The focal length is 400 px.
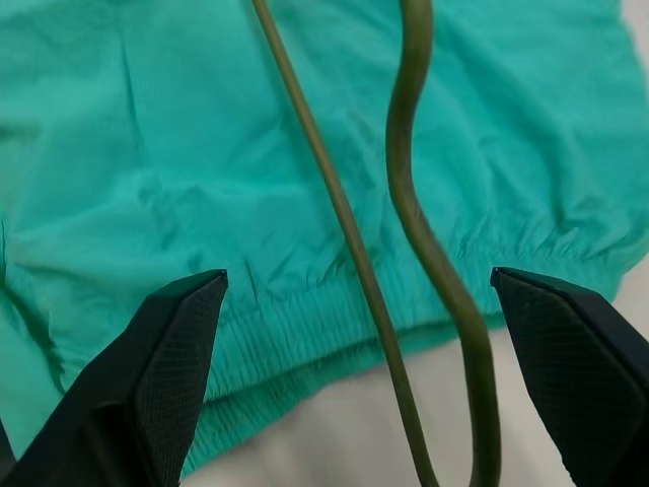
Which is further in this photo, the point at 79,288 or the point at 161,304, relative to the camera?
the point at 79,288

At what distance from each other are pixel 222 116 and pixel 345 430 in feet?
0.45

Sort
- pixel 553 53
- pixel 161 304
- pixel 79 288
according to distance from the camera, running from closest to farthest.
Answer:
pixel 161 304
pixel 79 288
pixel 553 53

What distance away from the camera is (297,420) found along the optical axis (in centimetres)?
15.8

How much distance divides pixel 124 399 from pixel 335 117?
0.463ft

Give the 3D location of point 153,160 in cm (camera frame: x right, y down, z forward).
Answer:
(-6.6, -3.3, 15.8)

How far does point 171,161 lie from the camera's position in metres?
0.16

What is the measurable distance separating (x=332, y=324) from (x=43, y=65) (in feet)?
0.51

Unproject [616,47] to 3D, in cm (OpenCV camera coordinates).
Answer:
(15.4, -10.2, 20.5)

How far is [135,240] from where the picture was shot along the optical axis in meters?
0.14

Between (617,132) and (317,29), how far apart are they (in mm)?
149

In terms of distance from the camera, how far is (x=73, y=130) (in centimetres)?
15.2

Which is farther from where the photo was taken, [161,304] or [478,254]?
[478,254]

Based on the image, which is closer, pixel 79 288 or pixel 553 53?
pixel 79 288

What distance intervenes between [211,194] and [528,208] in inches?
5.22

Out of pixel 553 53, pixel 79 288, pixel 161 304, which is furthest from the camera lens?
pixel 553 53

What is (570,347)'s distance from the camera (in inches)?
2.84

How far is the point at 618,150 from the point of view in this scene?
0.18m

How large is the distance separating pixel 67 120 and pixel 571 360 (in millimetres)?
178

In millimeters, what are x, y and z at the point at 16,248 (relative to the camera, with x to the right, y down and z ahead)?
(-106, 2, 138)

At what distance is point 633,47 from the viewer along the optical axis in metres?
0.21

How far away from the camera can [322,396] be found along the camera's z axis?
161 millimetres

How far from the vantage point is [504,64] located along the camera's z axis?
0.19 meters
